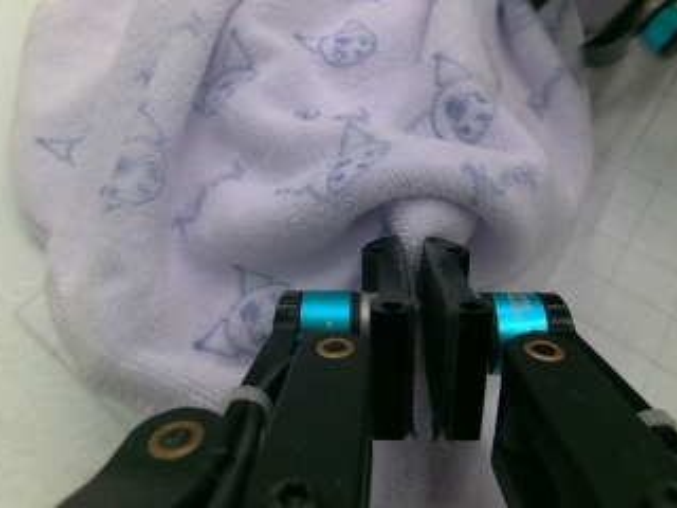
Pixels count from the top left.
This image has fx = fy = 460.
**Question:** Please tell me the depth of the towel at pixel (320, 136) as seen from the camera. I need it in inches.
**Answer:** about 5.0in

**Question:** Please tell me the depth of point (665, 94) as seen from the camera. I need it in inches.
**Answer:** about 8.5in

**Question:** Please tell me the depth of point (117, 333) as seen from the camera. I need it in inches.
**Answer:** about 4.2in

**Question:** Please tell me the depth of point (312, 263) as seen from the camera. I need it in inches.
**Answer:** about 5.0in

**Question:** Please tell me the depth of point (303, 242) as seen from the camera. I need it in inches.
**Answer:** about 4.7in

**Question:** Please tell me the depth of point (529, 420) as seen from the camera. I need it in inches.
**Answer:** about 2.4in

